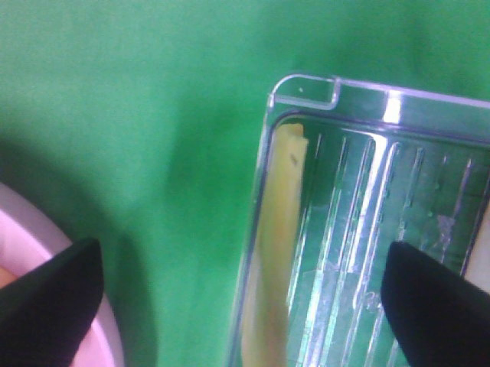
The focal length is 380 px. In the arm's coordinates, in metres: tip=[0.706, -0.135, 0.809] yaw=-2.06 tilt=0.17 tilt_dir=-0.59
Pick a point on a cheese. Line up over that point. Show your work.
Cheese: pixel (277, 245)
Spot straight below the gripper: (245, 269)
Error right in the image ≈ 0.007 m
Error up in the image ≈ 0.015 m
Image right, in the arm's axes = (cos(yaw), sin(yaw)) = (cos(-2.06), sin(-2.06)) = (-0.470, -0.883)
Image up, in the arm's axes = (-sin(yaw), cos(yaw)) = (0.883, -0.470)
Move = error right * image right + error up * image up = 0.007 * (-0.470, -0.883) + 0.015 * (0.883, -0.470) = (0.010, -0.013) m
Goal = tip + move = (0.706, -0.135) + (0.010, -0.013) = (0.716, -0.148) m
Length of the move = sqrt(0.010^2 + (-0.013)^2) = 0.016 m
Lined up already (within 0.02 m)? 0.016 < 0.02, so yes
